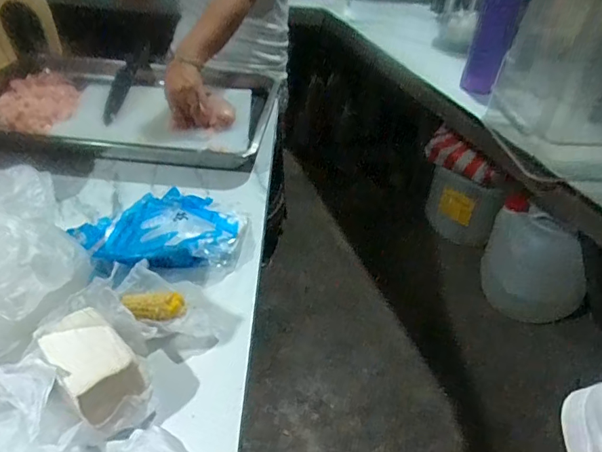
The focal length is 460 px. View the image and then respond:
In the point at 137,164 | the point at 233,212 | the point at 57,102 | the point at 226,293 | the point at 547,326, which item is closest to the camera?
the point at 226,293

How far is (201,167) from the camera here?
0.792 meters

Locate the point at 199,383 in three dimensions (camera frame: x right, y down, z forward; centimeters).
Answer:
(-10.4, 16.1, 47.4)

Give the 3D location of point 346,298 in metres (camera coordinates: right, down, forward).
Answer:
(0.147, 0.236, 1.514)

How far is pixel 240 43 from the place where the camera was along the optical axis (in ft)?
3.956

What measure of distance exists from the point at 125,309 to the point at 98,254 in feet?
0.374

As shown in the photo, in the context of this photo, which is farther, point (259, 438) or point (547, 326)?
point (547, 326)

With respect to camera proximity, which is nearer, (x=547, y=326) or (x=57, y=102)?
(x=57, y=102)

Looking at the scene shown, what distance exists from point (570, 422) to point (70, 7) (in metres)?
2.334

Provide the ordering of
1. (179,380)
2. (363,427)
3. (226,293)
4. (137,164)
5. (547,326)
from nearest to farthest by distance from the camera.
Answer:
(179,380)
(226,293)
(137,164)
(363,427)
(547,326)

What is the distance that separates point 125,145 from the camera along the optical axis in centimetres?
80.3

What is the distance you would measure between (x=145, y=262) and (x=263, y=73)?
72.3 centimetres

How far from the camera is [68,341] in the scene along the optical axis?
0.419 meters

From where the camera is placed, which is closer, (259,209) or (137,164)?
(259,209)

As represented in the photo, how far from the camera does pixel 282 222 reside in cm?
172.8

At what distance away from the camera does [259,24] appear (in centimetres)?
118.8

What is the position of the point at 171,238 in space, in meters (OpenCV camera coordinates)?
(-0.165, 0.016, 0.593)

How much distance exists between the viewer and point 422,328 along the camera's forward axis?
156.7 cm

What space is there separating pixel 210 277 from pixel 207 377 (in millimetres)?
144

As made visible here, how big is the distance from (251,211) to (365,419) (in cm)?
77.1

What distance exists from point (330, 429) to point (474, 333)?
652mm

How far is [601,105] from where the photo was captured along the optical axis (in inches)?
37.37

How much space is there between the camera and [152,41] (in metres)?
1.390
